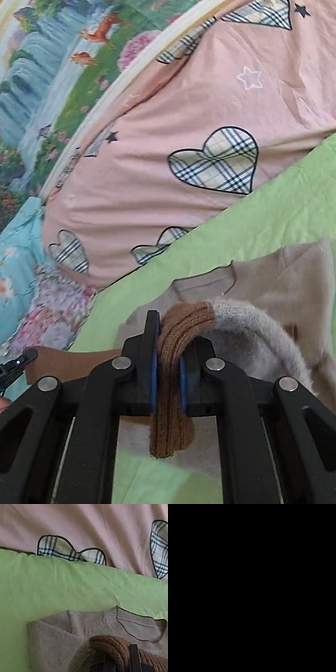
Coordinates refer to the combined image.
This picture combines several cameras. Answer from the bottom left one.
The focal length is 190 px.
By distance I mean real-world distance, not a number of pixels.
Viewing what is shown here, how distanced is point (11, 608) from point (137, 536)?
36.3 cm

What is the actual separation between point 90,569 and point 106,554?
66 mm

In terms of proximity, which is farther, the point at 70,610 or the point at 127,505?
the point at 127,505

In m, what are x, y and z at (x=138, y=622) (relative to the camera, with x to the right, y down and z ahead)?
(0.124, 0.079, 0.411)

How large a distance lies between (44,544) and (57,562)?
0.202ft

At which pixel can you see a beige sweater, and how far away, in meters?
[53,649], 0.274 meters

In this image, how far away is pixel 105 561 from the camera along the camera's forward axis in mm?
523

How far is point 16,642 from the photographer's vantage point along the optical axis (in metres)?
0.28

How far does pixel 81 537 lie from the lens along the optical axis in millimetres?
465

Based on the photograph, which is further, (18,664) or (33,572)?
(33,572)

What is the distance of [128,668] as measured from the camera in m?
0.10

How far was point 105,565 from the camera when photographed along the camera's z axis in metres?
0.53

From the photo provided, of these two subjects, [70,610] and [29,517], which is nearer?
[70,610]

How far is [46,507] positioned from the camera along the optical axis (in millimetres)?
405

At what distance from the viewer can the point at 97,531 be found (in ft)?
1.50

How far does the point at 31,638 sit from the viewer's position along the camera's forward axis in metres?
0.28

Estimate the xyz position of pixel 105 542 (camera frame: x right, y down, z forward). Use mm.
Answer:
(53, -120, 480)

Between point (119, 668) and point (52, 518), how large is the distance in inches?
15.75
